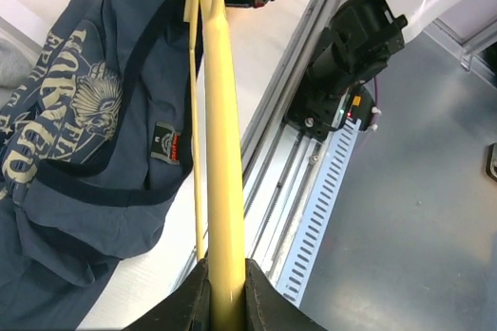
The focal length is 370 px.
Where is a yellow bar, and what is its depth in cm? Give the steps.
Position in the image: (225, 191)
Edges: (208, 219), (242, 218)
Apparent size = √((242 − 208)² + (219 − 218)²) = 34 px
Real size ≈ 1.1 cm
Distance = focal length × real size ÷ apparent size = 370 × 1.1 ÷ 34 = 12.0 cm
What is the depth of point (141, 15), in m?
0.409
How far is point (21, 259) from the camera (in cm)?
33.2
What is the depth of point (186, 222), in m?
0.439
